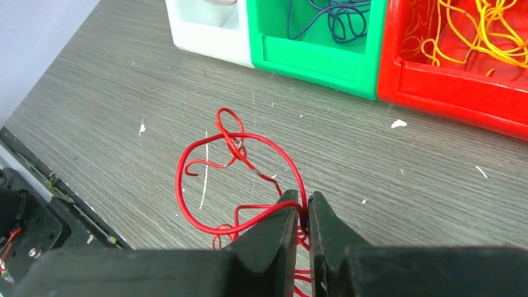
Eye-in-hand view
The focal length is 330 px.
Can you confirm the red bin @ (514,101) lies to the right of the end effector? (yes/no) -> yes
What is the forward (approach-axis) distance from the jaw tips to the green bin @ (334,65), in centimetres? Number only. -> 11.9
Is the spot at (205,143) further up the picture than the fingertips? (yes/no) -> yes
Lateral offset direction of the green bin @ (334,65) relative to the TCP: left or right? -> right
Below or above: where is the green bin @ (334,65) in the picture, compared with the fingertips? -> above
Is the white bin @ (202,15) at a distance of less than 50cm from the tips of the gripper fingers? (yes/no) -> yes
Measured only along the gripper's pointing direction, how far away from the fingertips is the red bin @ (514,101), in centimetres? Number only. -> 5.1
